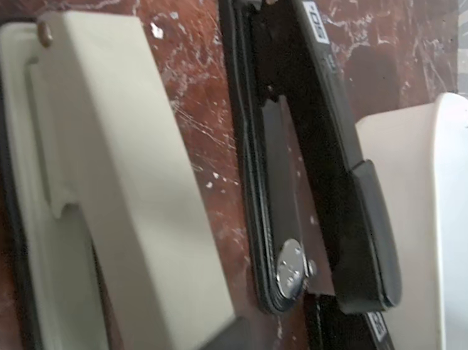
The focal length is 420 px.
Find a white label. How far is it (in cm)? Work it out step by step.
Location: (309, 5)
Edges: (309, 0), (323, 43)
Span in pixels = √((323 − 309)² + (43 − 0)²) = 45 px
Physical span ≈ 1.9 cm
Depth = focal length × physical span / span in pixels = 420 × 1.9 / 45 = 17.7 cm
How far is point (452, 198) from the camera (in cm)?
38.3
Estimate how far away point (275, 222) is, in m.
0.215
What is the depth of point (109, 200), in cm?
10.0
